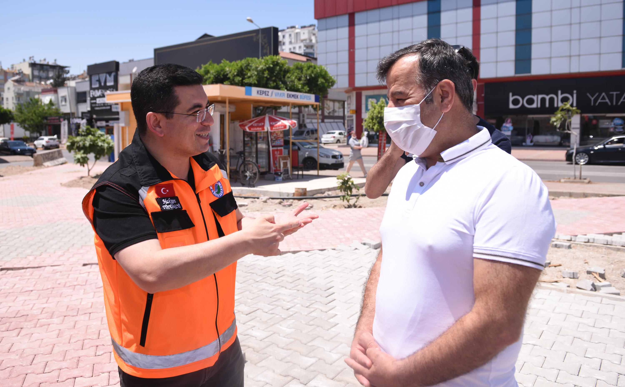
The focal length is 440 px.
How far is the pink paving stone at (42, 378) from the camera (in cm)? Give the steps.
Edge pixels: (24, 379), (58, 379)
Real size ≈ 27.1 cm
Size in pixels = 58 − 24 = 34 px
Depth = focal length × real size / size in pixels = 440 × 27.1 / 34 = 350.7 cm
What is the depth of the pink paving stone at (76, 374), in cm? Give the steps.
Edge pixels: (56, 375), (97, 375)
Real size ≈ 32.9 cm
Size in pixels = 97 − 56 = 41 px
Depth = focal length × real size / size in pixels = 440 × 32.9 / 41 = 353.1 cm
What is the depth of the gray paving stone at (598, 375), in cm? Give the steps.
Edge pixels: (574, 375), (623, 375)
Real size ≈ 38.2 cm
Size in pixels = 623 − 574 = 49 px
Depth = focal length × real size / size in pixels = 440 × 38.2 / 49 = 343.0 cm
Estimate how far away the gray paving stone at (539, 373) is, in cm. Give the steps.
Edge pixels: (516, 368), (558, 373)
Real size ≈ 33.2 cm
Size in pixels = √((558 − 516)² + (373 − 368)²) = 42 px
Depth = focal length × real size / size in pixels = 440 × 33.2 / 42 = 347.8 cm
